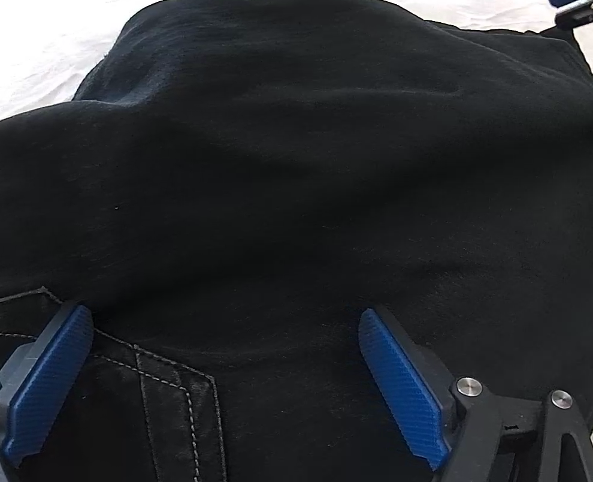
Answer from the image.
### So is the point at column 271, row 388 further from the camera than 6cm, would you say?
yep

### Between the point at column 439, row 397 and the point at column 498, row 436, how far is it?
1.8cm

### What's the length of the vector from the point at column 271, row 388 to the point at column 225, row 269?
4.1cm

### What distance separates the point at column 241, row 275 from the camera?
11.8cm

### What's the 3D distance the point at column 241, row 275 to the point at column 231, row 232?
1.4cm

